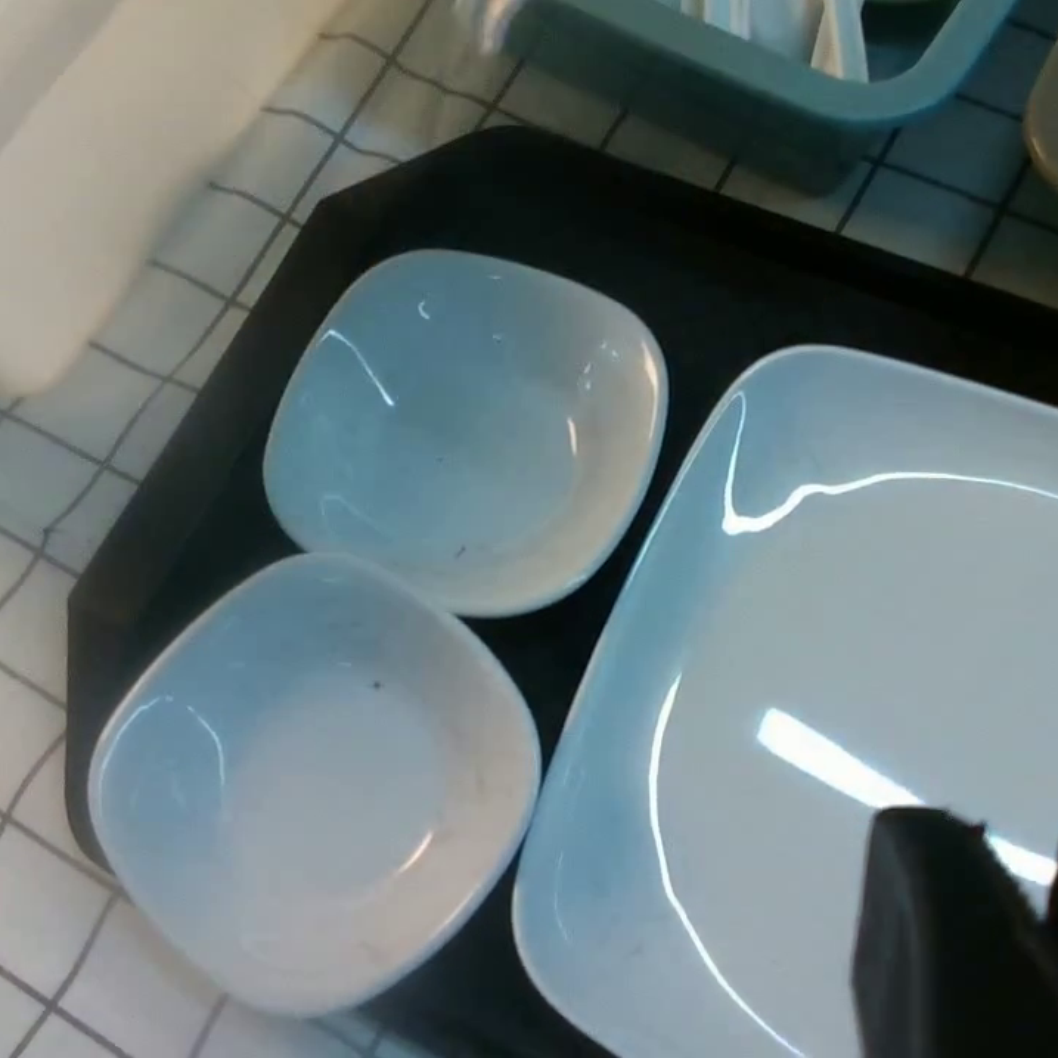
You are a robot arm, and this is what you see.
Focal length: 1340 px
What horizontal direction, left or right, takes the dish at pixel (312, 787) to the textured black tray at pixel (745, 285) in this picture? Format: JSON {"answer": "right"}
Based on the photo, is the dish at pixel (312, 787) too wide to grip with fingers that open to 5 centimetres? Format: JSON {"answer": true}
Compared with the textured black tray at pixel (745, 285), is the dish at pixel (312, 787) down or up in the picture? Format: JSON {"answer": "down"}
